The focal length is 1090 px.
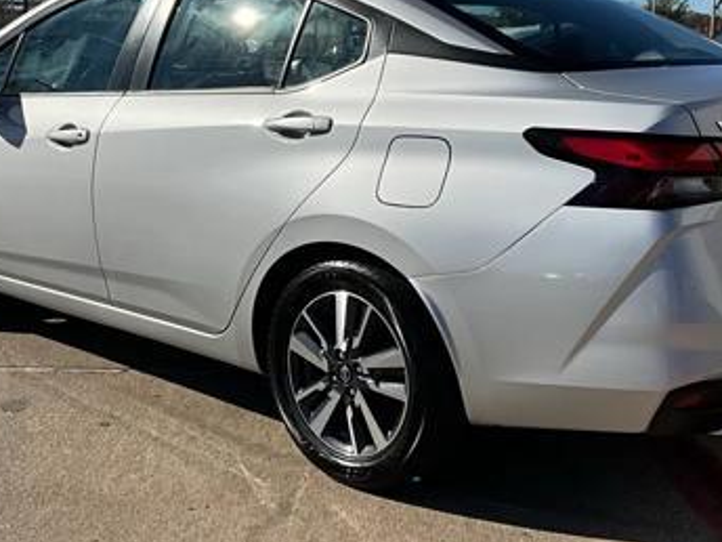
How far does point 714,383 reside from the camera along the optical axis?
292 centimetres

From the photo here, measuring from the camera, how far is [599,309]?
2.89 m

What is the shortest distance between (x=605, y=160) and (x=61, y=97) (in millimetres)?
2378

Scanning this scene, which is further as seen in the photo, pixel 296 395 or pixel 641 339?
pixel 296 395

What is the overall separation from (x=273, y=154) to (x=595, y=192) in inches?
44.0

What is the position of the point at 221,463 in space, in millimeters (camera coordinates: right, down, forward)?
(-488, 670, 3832)

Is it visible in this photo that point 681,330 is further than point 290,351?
No

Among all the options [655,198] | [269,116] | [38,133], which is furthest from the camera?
[38,133]

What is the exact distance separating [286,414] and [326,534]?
0.51 m

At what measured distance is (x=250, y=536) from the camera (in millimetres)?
3323

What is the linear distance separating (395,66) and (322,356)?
0.95 m

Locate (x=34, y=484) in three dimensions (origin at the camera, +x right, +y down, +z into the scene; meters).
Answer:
(-1.08, 0.71, 3.63)

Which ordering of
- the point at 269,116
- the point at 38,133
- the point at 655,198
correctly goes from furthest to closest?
the point at 38,133 → the point at 269,116 → the point at 655,198

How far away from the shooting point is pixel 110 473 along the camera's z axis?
147 inches

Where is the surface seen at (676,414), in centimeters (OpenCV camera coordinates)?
(84, 38, 295)

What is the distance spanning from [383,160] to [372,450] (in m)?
0.93

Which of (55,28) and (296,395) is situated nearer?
(296,395)

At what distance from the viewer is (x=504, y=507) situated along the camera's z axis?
3.55 meters

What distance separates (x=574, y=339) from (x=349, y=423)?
908 mm

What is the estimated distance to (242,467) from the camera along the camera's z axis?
3.80 metres

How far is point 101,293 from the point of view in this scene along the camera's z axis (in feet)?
13.9

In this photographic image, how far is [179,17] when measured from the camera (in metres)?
4.07

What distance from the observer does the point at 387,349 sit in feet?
11.0
